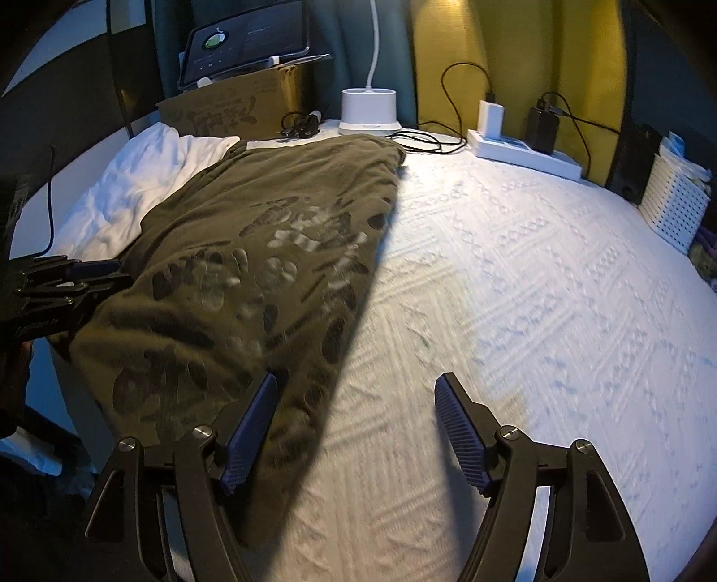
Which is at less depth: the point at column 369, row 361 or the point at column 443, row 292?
point at column 369, row 361
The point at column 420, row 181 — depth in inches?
9.7
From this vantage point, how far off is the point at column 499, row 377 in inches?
4.3
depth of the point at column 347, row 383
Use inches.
4.5
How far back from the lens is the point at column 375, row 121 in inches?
15.2
